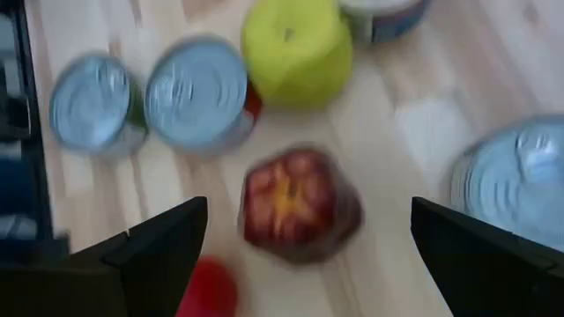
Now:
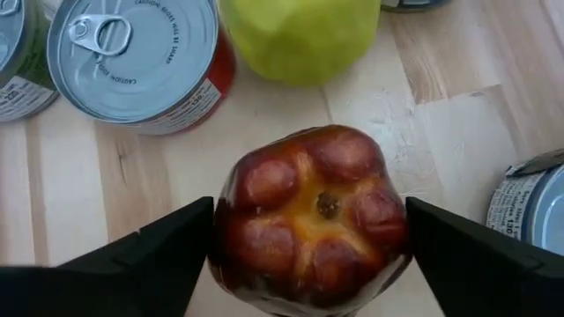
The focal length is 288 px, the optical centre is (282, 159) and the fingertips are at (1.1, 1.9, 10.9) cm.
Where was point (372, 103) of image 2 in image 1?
[361, 112]
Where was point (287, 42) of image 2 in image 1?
[289, 88]
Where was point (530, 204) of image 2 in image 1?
[468, 172]
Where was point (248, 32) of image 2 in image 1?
[265, 82]
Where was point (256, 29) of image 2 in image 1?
[270, 81]
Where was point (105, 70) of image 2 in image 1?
[179, 114]
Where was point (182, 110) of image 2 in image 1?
[230, 134]
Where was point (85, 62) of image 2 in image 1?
[166, 110]
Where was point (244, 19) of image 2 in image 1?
[263, 75]
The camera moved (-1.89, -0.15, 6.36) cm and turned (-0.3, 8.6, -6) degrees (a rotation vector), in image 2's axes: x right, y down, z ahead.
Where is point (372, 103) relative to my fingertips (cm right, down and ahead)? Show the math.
In image 1: (361, 112)
Lens distortion: small
Without the rotation = (361, 112) rotated by (0.3, -8.6, 6) degrees = (321, 118)
Disparity in x = 321 - 372 = -51 px
Pixels from centre = 321 - 282 = 39 px
Depth = (focal length × move right - pixels from centre × move ahead) / disparity = (288 × (-1.89) - 39 × 6.36) / (-51) = (-544.32 - 248.04) / (-51) = -792.36 / (-51) = 15.5 cm
Right of the camera = (x - centre x) × depth / focal length = (372 - 282) × 15.5 / 288 = 4.8 cm
Down from the camera = (y - centre y) × depth / focal length = (103 - 159) × 15.5 / 288 = -3.0 cm
From the fingertips = (right, down, depth) - fingertips = (4.8, -3.0, 15.5) - (1.1, 1.9, 10.9) = (3.7, -4.9, 4.6) cm
Between the fingers? no
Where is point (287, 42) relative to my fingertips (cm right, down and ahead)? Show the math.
In image 1: (289, 88)
Lens distortion: small
Without the rotation = (289, 88) rotated by (0.3, -8.6, 6) degrees = (253, 85)
Disparity in y = 85 - 42 = 43 px
Pixels from centre = 85 - 159 = -74 px
Depth = (focal length × move down - pixels from centre × move ahead) / disparity = (288 × (-0.15) - (-74) × 6.36) / 43 = (-43.2 - (-470.64)) / 43 = 427.44 / 43 = 9.9 cm
Right of the camera = (x - centre x) × depth / focal length = (287 - 282) × 9.9 / 288 = 0.2 cm
Down from the camera = (y - centre y) × depth / focal length = (42 - 159) × 9.9 / 288 = -4.0 cm
From the fingertips = (right, down, depth) - fingertips = (0.2, -4.0, 9.9) - (1.1, 1.9, 10.9) = (-0.9, -5.9, -1.0) cm
Between the fingers? no
